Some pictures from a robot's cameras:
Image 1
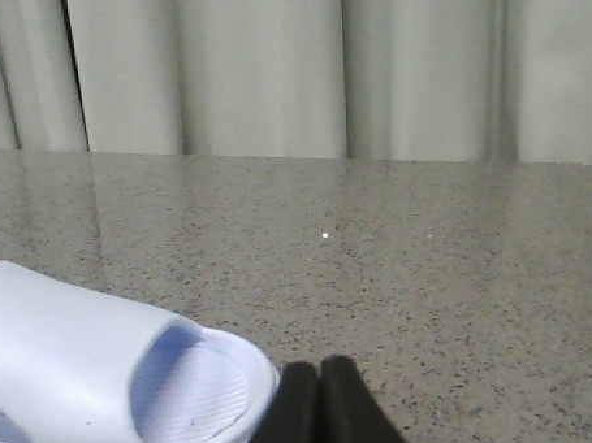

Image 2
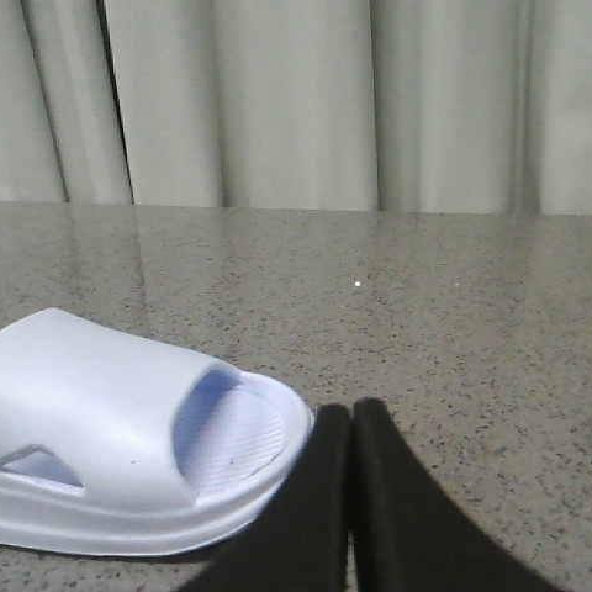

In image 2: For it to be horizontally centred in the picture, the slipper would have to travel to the right.
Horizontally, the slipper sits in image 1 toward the left.
